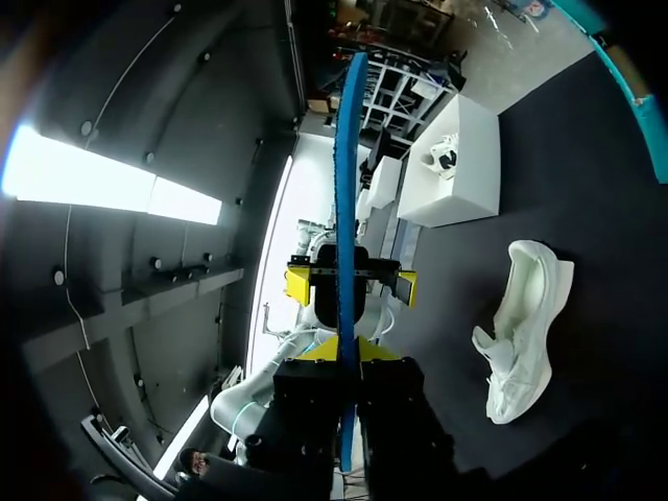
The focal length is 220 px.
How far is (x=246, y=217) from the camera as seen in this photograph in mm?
4534

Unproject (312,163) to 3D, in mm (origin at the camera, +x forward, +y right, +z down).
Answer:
(4591, -839, -2113)

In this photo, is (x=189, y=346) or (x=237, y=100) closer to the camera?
(x=237, y=100)

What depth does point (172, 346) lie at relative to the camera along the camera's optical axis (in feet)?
8.376

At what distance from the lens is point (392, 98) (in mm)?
3110

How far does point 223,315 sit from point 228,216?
2439mm

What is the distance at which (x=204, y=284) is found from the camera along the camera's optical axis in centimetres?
294.3

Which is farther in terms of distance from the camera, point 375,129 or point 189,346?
point 375,129

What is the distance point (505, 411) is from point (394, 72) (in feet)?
13.674

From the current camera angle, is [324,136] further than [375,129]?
Yes

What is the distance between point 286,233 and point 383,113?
3.333 metres

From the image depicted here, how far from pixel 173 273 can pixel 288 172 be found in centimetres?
328.3

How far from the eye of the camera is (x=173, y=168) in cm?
197.4

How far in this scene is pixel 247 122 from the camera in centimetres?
335.7

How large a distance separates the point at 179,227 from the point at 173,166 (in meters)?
0.906

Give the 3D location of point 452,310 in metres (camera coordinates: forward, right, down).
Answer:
(0.532, 0.276, 0.144)

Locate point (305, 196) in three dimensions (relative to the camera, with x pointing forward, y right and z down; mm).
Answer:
(4623, -976, -1320)

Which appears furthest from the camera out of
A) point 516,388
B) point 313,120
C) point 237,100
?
point 313,120

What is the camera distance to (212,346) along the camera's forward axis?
13.440ft

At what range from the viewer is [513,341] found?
0.200 metres

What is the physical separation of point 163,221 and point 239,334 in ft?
11.594

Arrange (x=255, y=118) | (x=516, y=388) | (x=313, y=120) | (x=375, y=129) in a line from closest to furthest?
(x=516, y=388), (x=255, y=118), (x=375, y=129), (x=313, y=120)

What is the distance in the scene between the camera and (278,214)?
4653 mm
